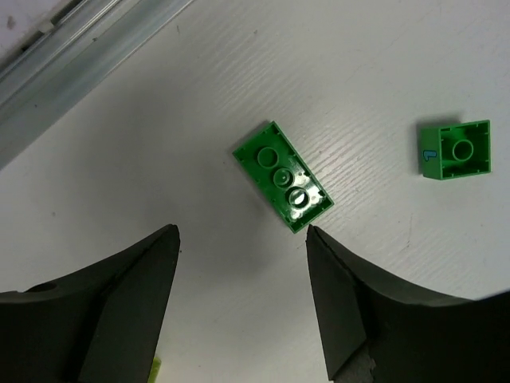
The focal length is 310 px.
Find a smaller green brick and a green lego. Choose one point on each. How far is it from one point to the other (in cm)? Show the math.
Smaller green brick: pixel (456, 151), depth ≈ 18.9 cm
Green lego: pixel (266, 155), depth ≈ 19.2 cm
Difference in the image plane ≈ 11.6 cm
Depth difference = 19.2 − 18.9 = 0.3 cm
Distance = √(difference in the image plane² + depth difference²) = √(11.6² + 0.3²) = 11.6 cm
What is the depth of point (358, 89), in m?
0.195
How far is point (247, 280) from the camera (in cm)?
21.4
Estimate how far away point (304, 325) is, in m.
0.221
